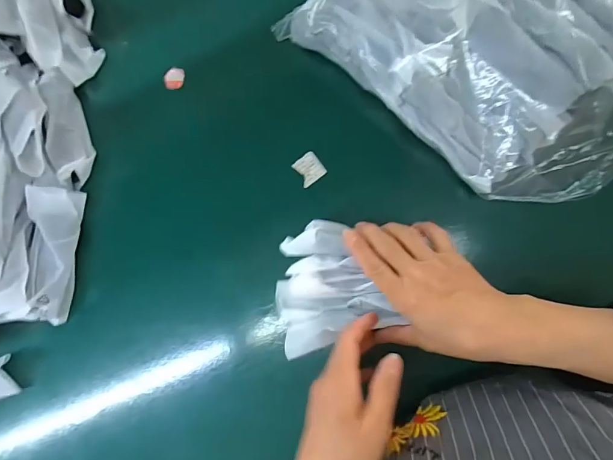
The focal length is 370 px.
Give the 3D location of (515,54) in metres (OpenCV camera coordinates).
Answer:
(0.184, -0.154, 0.320)

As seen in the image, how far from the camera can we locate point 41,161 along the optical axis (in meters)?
0.399

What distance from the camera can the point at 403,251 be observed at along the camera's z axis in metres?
0.327

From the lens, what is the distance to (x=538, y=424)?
0.246 meters

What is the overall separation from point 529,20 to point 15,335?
0.622 metres

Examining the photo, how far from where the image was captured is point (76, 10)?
1.370 feet

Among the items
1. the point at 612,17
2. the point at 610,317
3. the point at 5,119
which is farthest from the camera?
the point at 5,119

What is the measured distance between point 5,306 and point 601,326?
0.525 meters

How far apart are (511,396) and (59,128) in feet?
1.675

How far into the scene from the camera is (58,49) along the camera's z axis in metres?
0.413

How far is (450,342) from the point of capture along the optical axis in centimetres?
29.1

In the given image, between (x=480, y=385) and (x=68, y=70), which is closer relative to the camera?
(x=480, y=385)

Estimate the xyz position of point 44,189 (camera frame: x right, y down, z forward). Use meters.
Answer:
(-0.275, -0.042, 0.394)

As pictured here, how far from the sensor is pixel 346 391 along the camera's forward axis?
0.886ft

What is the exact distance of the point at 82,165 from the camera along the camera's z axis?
41.5 cm

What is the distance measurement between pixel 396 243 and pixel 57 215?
0.349 m

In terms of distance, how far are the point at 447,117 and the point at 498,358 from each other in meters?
0.207

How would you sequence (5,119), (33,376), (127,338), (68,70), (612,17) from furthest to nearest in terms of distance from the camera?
(127,338)
(33,376)
(68,70)
(5,119)
(612,17)

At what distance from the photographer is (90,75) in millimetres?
436

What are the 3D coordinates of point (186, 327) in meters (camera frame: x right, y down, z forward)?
(-0.198, 0.162, 0.612)

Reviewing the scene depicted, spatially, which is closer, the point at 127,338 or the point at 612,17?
the point at 612,17

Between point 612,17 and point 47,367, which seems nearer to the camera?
point 612,17
